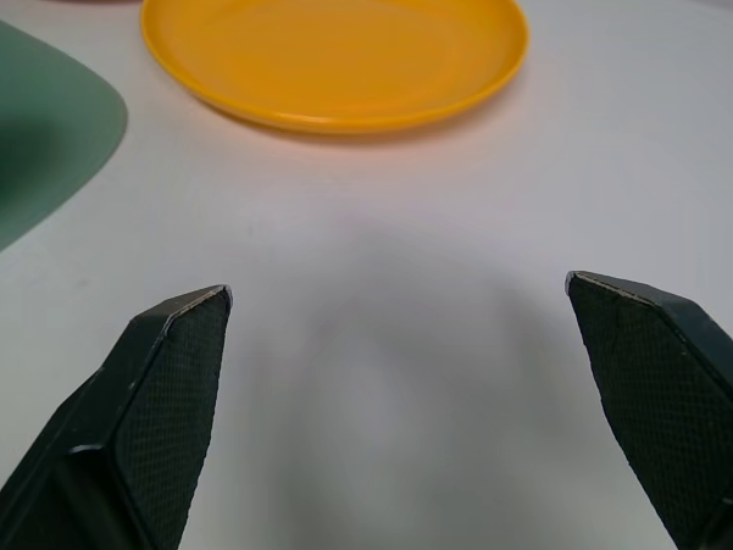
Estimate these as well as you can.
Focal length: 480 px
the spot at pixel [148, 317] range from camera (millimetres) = 74
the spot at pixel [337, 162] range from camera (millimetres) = 214
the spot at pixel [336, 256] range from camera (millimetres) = 178
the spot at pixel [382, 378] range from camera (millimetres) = 146
